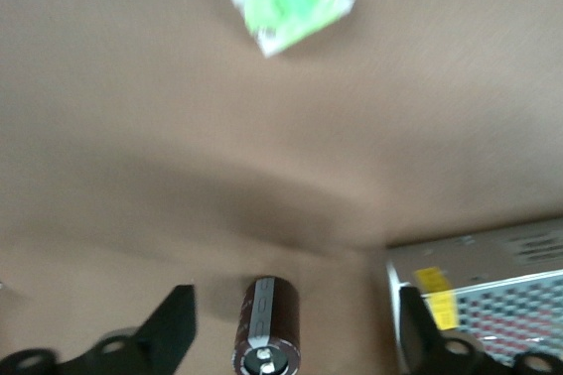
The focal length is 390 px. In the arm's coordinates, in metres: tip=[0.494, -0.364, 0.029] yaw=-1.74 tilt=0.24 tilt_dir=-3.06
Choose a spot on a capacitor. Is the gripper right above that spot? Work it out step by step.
Capacitor: at (265, 360)
Spot straight below the gripper: (296, 263)
Offset right in the image ≈ -0.015 m
Offset up in the image ≈ -0.021 m
Image right, in the arm's axes = (cos(yaw), sin(yaw)) = (cos(-1.74), sin(-1.74)) = (-0.168, -0.986)
Image up, in the arm's axes = (-sin(yaw), cos(yaw)) = (0.986, -0.168)
Move = offset right * image right + offset up * image up = -0.015 * (-0.168, -0.986) + (-0.021) * (0.986, -0.168) = (-0.018, 0.018) m
New position = tip + move = (0.494, -0.364) + (-0.018, 0.018) = (0.476, -0.346) m
Distance to move = sqrt((-0.018)^2 + 0.018^2) = 0.025 m
Lined up (within 0.02 m)? 0.025 >= 0.02, so no
